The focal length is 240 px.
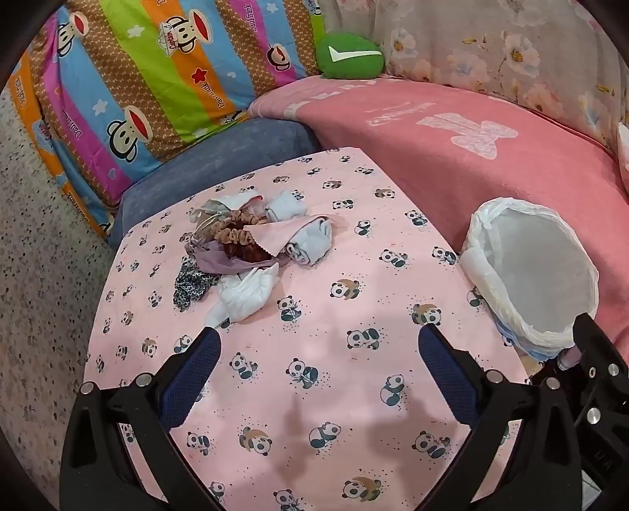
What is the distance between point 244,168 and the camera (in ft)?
2.22

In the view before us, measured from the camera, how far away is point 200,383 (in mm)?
83

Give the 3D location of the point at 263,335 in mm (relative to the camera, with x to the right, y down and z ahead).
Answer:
(-65, 89, 264)

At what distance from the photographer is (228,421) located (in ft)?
0.66

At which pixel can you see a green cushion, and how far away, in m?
(350,57), 0.883 m

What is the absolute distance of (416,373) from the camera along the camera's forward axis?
8.13 inches

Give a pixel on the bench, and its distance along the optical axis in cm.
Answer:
(315, 393), 21.3 cm

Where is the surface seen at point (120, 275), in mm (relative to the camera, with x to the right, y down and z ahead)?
(-441, 39, 397)

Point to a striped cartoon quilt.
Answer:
[138, 98]

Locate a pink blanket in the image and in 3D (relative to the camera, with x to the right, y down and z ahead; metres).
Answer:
(472, 157), at (0.286, -0.188, 0.363)

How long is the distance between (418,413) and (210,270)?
0.30m

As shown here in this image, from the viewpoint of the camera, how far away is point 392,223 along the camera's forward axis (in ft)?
1.12

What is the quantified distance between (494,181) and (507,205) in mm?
73

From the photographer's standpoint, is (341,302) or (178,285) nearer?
(341,302)

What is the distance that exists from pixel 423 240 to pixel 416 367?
0.17 m

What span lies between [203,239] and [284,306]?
156 millimetres

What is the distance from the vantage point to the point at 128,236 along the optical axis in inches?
19.60

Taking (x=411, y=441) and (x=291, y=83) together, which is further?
(x=291, y=83)

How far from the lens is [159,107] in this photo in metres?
0.63

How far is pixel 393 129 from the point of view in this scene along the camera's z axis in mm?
474
